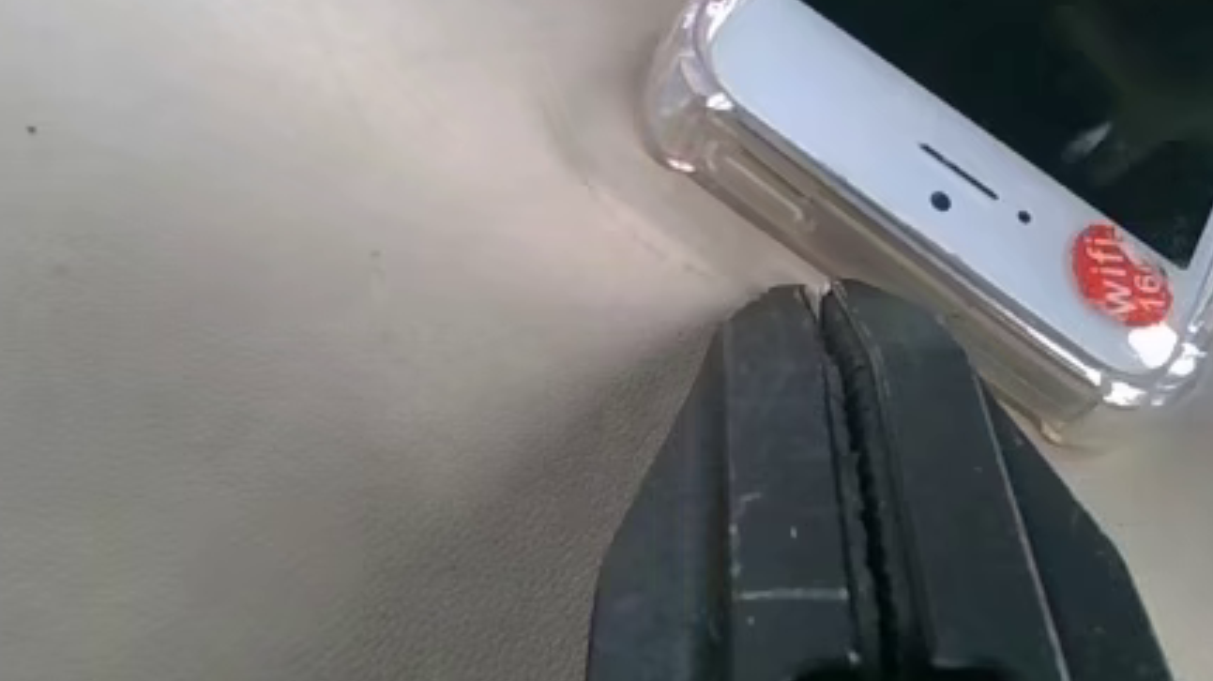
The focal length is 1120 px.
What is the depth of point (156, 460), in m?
0.08
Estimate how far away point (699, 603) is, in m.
0.06
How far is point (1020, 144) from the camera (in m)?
0.11
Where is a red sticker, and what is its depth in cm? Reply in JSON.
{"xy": [1121, 282], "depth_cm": 10.8}
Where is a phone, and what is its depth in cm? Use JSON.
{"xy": [1000, 77], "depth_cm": 11.6}
